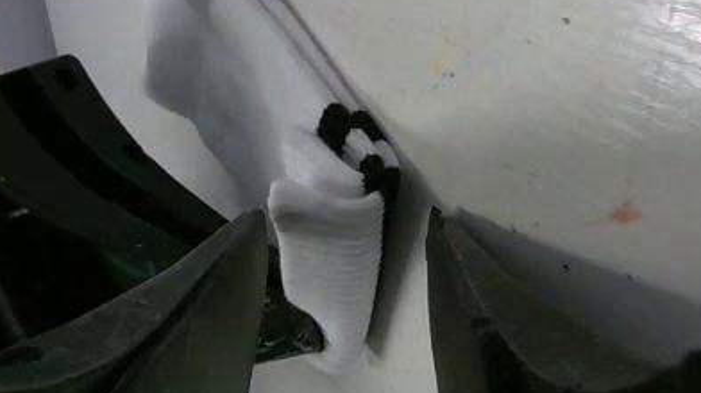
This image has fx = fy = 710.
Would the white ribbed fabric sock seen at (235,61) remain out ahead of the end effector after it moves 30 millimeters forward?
yes
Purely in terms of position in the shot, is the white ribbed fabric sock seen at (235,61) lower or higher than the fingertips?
The white ribbed fabric sock seen at (235,61) is higher in the shot.
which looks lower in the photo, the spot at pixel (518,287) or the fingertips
The spot at pixel (518,287) is lower in the photo.
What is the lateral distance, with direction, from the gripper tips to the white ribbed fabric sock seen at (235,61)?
It's 36 millimeters left.
